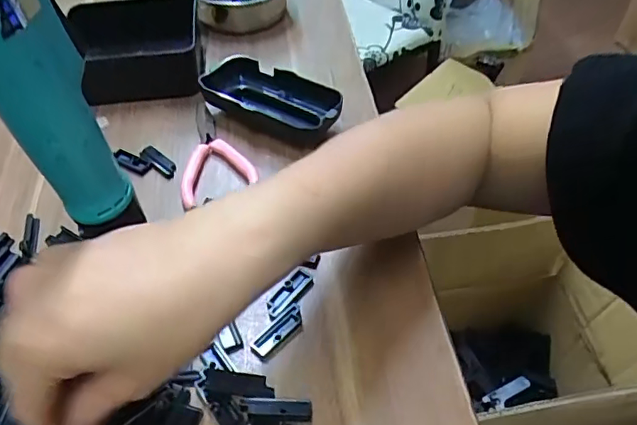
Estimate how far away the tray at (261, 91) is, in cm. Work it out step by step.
Opposite edges: (204, 74), (332, 126)
Actual size ~ 10.6 cm
Size in the image = sqrt((332 - 204)**2 + (126 - 74)**2) = 138 px
Focal length ~ 520 px
Distance from the camera = focal length * actual size / size in the image = 520 * 10.6 / 138 = 39.9 cm
